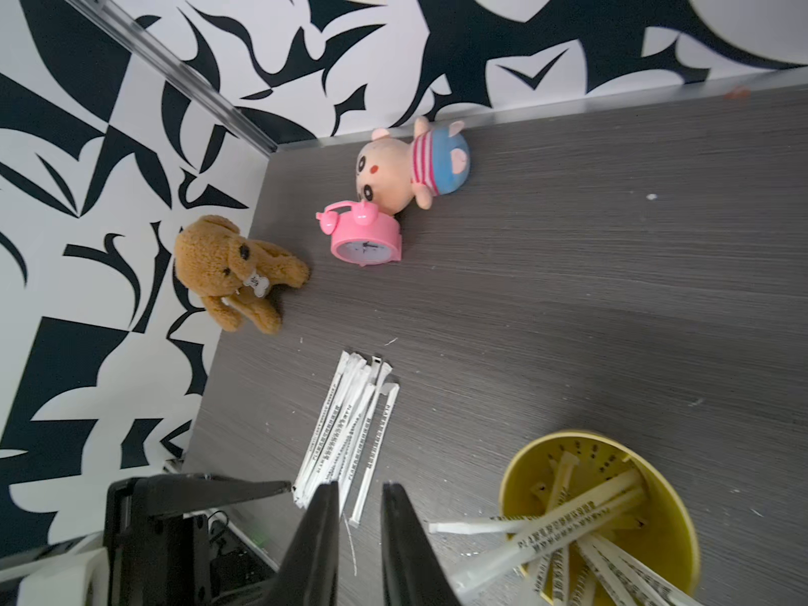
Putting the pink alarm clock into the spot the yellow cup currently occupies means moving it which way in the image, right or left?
right
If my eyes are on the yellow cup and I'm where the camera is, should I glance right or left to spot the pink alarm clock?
left
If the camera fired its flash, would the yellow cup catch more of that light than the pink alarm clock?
yes
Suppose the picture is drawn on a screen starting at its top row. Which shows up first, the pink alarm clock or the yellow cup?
the pink alarm clock
